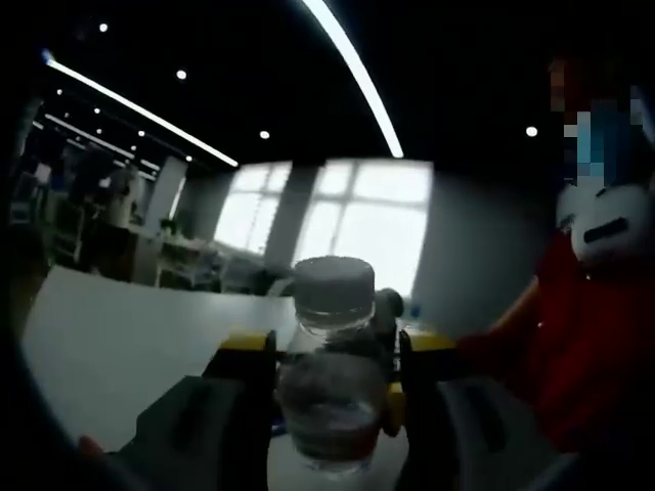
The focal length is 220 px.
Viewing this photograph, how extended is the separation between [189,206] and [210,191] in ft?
3.154

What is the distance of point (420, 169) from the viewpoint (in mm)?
2634

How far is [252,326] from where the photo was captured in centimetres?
85.7

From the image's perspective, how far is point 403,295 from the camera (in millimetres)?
2393

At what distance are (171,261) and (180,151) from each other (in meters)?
3.031

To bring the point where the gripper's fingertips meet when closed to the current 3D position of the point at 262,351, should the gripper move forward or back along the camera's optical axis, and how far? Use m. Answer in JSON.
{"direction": "back", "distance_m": 0.036}

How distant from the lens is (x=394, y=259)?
2547 millimetres

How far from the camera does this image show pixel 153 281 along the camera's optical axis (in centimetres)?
221.9

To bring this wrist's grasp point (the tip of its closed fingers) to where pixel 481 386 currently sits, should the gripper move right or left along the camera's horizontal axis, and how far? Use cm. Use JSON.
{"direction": "right", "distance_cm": 5.3}

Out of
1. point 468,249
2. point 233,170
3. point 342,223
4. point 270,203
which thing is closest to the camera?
point 468,249

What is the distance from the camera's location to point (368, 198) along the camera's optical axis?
2.882 m

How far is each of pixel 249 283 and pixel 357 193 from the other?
6.242 feet

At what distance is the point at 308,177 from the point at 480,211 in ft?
8.598

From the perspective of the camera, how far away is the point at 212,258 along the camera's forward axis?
2599mm

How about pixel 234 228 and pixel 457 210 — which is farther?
pixel 234 228

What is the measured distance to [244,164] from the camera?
4468mm

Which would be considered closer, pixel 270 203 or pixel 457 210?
pixel 457 210

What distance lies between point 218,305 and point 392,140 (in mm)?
2269

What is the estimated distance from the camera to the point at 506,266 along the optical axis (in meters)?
1.865

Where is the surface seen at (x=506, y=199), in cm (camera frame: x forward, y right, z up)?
(200.0, 205.4, 48.1)

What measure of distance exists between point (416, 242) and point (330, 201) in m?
1.391

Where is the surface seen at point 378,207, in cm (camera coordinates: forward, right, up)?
(279.6, 55.2, 42.9)

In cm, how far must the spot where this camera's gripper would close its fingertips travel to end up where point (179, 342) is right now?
64.5

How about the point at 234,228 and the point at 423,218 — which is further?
the point at 234,228

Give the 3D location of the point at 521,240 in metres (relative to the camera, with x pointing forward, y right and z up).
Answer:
(1.817, 2.128, -0.013)

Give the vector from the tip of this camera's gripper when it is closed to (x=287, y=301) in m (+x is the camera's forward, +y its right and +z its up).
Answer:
(1.467, -0.373, -0.421)

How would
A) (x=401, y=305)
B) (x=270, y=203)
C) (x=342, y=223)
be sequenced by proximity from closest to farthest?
(x=401, y=305) < (x=342, y=223) < (x=270, y=203)
